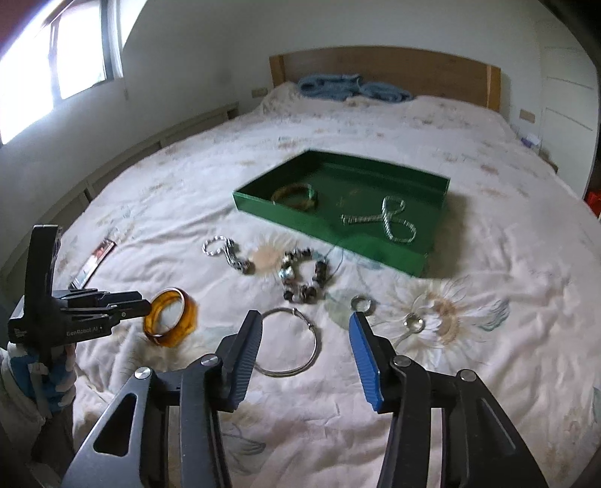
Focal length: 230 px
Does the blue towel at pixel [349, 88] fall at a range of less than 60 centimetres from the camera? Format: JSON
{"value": false}

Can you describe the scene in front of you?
I'm looking at a bed with a pale floral cover, where several bracelets and other pieces of jewelry are spread around an open box with more jewelry inside. Another gripper is at the left, held by a gloved hand, and my own gripper's jaws are at the bottom. Behind the bed's headboard is a plain wall, and light comes in through a window on the left.

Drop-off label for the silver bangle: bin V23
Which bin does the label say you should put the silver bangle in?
Bin V23

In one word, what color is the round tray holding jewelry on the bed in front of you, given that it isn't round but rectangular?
Green

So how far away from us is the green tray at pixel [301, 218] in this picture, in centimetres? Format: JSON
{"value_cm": 29.2}

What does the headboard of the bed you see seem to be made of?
It seems to be made of wood.

